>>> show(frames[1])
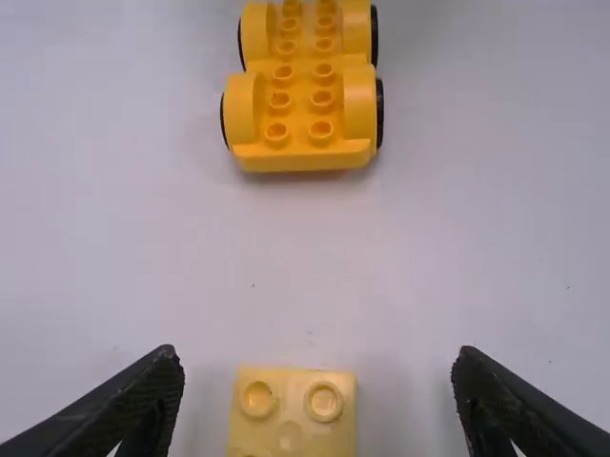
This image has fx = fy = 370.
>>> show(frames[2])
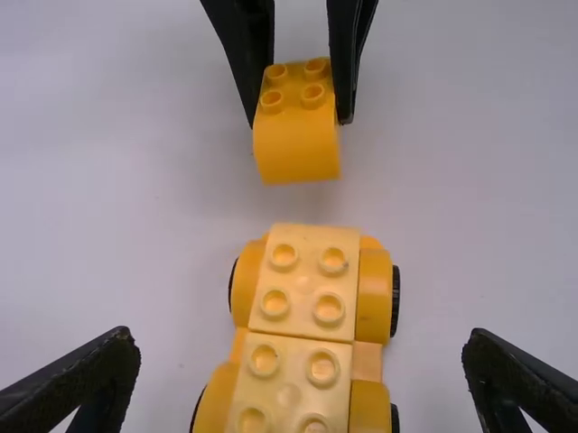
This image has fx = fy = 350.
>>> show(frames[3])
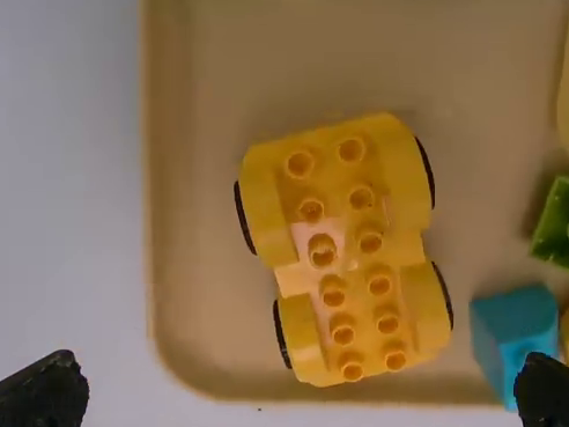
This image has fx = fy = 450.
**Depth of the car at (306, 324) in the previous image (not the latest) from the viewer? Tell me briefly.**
The car at (306, 324) in the previous image (not the latest) sits about 4.1 in away.

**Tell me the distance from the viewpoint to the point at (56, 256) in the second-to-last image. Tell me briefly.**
7.0 in from the camera.

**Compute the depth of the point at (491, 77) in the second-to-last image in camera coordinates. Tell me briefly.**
It's about 8.6 in away.

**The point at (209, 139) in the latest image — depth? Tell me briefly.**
6.4 in from the camera.

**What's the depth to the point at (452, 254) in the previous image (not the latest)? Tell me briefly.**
Roughly 6.1 in from the viewpoint.

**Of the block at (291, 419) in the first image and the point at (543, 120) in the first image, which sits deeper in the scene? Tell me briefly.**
My answer is the point at (543, 120) in the first image.

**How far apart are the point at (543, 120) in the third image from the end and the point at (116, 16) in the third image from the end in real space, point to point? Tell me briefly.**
Roughly 9.8 in in a straight line.

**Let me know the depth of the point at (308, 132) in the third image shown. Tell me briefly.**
Depth: 5.8 in.

